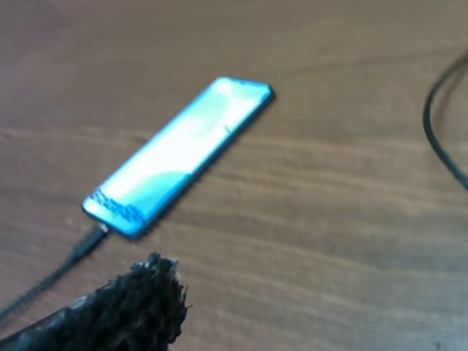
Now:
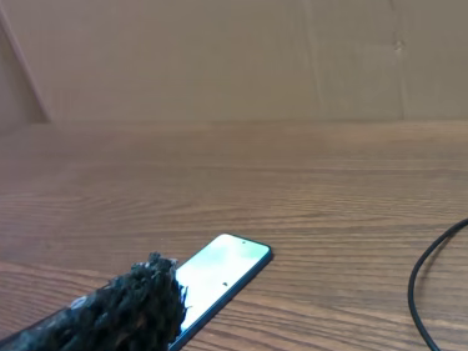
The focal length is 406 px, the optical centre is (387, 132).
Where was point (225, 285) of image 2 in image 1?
[226, 129]
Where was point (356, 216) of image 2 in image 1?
[365, 48]
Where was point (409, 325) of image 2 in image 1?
[429, 153]
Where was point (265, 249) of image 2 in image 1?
[265, 88]
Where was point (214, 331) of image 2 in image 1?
[219, 174]
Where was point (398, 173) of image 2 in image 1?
out of view
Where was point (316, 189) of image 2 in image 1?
[319, 25]
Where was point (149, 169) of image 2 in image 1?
[142, 26]
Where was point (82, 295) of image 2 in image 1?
[91, 151]
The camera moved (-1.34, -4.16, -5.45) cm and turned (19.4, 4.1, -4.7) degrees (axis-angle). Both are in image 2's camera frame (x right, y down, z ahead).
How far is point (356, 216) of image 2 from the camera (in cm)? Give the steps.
In image 1: (365, 48)
Lens distortion: small
Without the rotation = (365, 48) rotated by (-19.4, -4.1, 4.7) degrees = (337, 184)
Disparity in y = 184 - 216 = -32 px
Pixels from centre = 184 - 132 = 52 px
Depth = (focal length * move down - pixels from centre * move ahead) / disparity = (406 * (-4.16) - 52 * (-5.45)) / (-32) = (-1688.96 - (-283.4)) / (-32) = -1405.56 / (-32) = 43.9 cm
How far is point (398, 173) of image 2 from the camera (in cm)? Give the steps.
In image 1: out of view, so can't triangulate
Depth: about 51.2 cm
